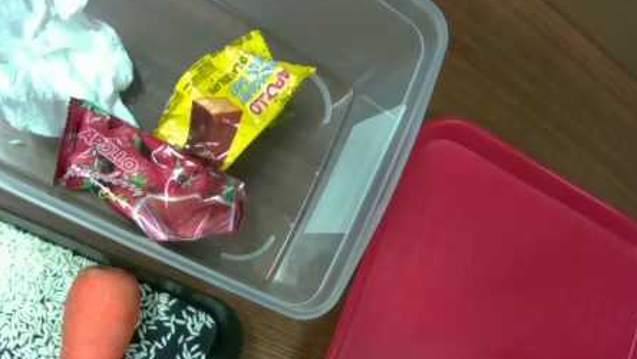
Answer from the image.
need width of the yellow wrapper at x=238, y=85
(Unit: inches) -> Around 2.1 in across.
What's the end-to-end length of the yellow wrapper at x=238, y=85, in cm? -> It measures roughly 8.0 cm.
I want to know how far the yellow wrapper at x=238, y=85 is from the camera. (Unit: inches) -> Looks like 10.9 in.
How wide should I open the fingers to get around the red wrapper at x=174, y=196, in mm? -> 49 mm wide.
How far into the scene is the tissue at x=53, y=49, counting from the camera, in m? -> It's 0.245 m away.
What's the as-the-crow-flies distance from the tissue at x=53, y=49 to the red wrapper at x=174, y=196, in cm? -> Just about 9.8 cm.
